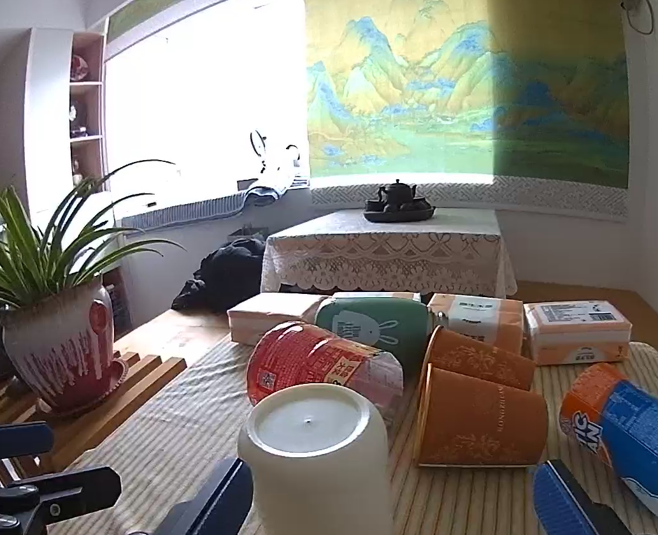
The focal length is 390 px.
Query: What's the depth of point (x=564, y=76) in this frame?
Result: Estimated at 133.5 cm.
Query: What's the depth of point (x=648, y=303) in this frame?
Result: Estimated at 125.9 cm.
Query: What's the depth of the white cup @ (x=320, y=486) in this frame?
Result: Estimated at 14.0 cm.
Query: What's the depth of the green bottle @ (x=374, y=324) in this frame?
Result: Estimated at 35.0 cm.
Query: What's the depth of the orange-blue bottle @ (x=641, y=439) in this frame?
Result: Estimated at 16.4 cm.
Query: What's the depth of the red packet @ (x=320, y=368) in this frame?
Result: Estimated at 25.7 cm.
